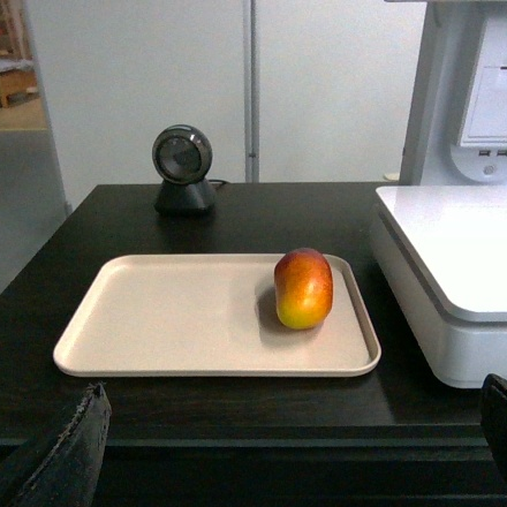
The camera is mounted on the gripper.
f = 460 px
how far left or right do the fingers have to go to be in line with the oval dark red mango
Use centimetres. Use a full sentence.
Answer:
The sideways correction needed to align the end effector with the oval dark red mango is 4.4 centimeters right.
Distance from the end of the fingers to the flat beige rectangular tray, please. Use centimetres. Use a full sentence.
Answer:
Measured from the fingertips, the flat beige rectangular tray is 38.7 centimeters away.
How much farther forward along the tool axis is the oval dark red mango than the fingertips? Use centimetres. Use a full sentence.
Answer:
The fingertips would come level with the oval dark red mango after a forward move of 30.8 centimeters.
